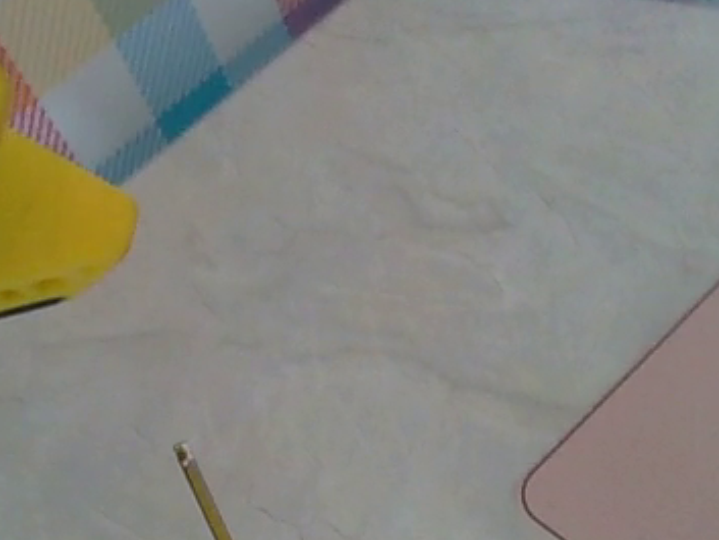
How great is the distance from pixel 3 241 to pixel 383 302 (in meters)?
0.329

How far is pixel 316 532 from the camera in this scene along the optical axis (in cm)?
40.6

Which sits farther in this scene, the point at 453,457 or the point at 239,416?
the point at 239,416

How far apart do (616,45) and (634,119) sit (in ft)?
0.287

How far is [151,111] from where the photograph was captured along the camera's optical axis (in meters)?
0.765

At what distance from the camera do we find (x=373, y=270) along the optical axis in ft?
1.732

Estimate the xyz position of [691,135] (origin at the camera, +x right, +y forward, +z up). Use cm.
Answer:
(20.4, 53.3, 8.2)

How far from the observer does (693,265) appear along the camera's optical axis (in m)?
0.463

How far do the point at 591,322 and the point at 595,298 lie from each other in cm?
1.7

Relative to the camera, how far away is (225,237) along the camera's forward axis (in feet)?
1.951

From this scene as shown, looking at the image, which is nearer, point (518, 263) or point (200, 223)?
point (518, 263)

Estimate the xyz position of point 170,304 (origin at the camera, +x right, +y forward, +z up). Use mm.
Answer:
(-135, 560, -25)

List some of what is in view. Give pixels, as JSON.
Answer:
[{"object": "key", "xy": [218, 520]}]

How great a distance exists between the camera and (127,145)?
759 mm

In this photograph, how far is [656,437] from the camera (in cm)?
30.4

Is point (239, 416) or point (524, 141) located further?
point (524, 141)

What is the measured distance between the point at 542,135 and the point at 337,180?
0.478 ft

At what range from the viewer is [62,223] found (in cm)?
19.4
